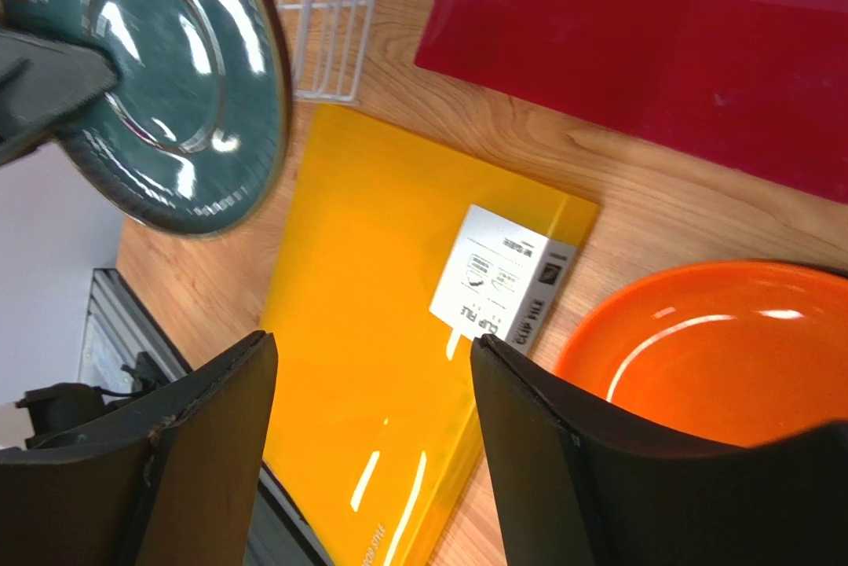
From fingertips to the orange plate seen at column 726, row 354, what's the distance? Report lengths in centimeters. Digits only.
16.6

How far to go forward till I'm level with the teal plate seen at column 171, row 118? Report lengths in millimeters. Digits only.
101

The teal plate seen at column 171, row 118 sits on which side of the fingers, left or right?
left

